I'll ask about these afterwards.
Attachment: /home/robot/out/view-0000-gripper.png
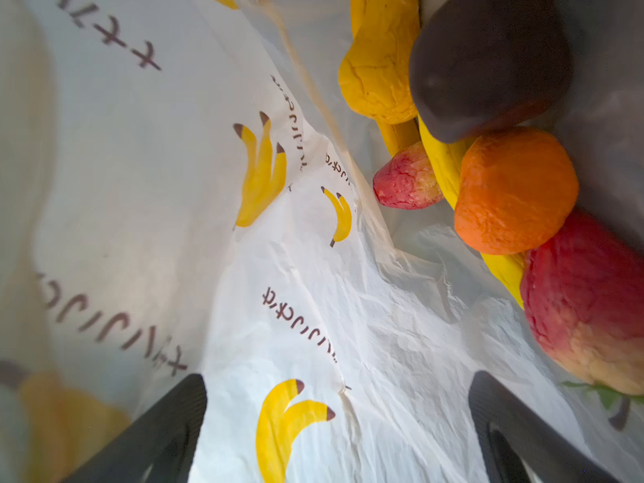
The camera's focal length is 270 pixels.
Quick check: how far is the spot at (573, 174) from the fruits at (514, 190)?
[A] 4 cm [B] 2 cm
B
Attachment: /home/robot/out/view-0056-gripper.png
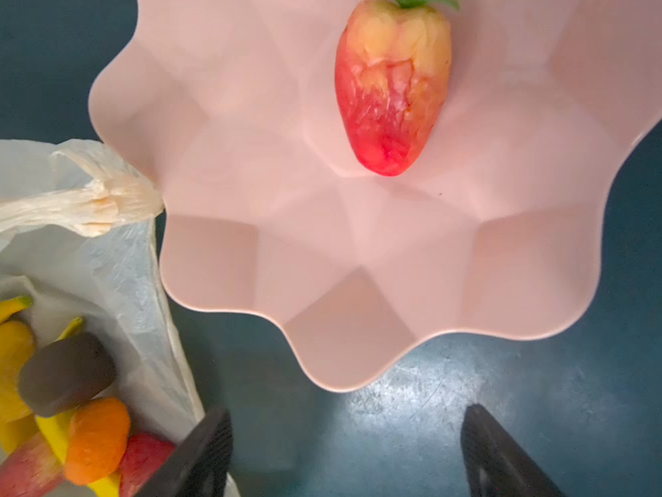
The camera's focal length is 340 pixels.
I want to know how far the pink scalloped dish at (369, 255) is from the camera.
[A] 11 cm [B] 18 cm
B
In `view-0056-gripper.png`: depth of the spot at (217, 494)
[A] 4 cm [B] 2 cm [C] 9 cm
C
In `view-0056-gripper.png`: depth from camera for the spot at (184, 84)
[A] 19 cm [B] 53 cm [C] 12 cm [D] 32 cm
A
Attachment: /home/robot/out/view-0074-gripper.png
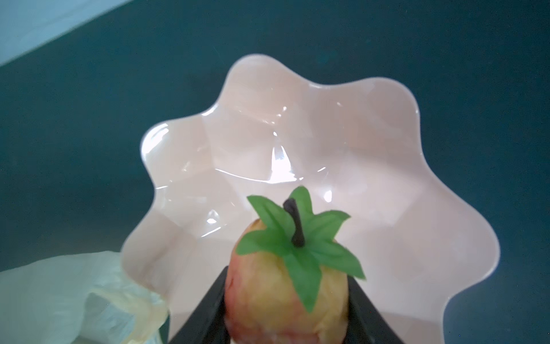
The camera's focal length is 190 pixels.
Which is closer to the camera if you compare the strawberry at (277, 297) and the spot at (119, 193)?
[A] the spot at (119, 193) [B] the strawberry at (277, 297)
B
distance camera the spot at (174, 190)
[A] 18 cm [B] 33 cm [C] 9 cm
A
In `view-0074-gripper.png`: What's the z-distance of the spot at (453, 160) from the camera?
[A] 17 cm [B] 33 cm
A
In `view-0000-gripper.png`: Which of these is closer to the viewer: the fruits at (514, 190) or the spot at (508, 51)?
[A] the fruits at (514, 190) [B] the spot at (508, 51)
B
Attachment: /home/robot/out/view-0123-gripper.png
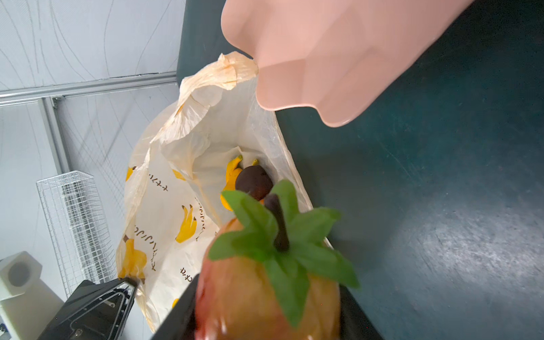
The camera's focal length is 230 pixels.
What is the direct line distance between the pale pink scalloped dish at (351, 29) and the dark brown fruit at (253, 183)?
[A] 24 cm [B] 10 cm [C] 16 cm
A
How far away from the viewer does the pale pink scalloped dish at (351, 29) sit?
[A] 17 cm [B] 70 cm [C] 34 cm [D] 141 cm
A
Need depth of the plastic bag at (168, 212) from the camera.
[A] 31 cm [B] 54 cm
A
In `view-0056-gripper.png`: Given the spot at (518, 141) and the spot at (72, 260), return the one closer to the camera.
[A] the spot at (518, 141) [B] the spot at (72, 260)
A
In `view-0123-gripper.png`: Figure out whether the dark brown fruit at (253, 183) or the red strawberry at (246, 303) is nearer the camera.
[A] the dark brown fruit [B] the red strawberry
B
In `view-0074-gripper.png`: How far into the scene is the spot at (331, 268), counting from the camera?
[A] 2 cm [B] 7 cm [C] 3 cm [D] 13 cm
B
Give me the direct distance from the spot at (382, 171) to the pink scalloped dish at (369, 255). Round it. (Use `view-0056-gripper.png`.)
4 cm
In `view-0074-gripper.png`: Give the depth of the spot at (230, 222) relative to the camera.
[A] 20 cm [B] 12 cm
A
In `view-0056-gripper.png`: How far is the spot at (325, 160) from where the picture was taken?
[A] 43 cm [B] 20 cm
B
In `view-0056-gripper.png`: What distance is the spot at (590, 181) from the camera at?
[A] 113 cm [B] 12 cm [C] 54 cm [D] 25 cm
B
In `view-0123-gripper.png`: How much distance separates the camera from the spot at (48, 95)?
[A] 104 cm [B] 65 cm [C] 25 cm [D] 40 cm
B
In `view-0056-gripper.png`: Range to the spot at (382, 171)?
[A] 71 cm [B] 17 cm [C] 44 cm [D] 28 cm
B
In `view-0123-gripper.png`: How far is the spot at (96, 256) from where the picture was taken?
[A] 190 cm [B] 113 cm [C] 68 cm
C
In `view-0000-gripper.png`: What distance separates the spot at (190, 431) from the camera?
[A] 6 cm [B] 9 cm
B
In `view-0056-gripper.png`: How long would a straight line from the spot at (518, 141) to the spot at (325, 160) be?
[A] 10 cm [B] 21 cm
A
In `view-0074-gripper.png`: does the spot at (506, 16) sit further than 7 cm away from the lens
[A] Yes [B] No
A
